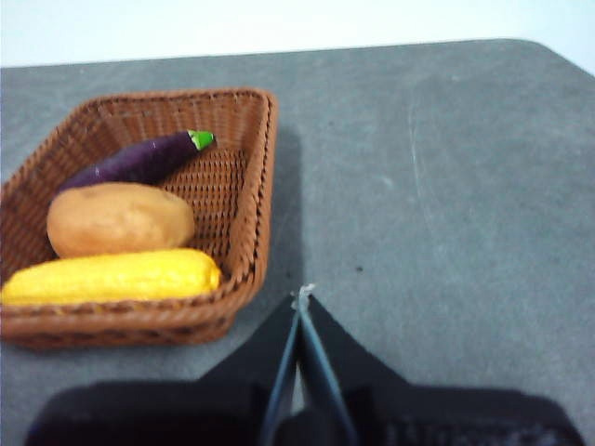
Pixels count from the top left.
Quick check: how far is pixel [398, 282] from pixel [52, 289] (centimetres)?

about 22.1 cm

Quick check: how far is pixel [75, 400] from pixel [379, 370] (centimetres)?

about 5.5 cm

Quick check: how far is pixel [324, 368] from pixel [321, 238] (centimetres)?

about 25.7 cm

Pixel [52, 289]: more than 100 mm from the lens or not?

yes

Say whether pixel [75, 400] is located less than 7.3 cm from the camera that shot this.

yes

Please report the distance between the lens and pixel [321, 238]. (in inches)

about 13.5 in

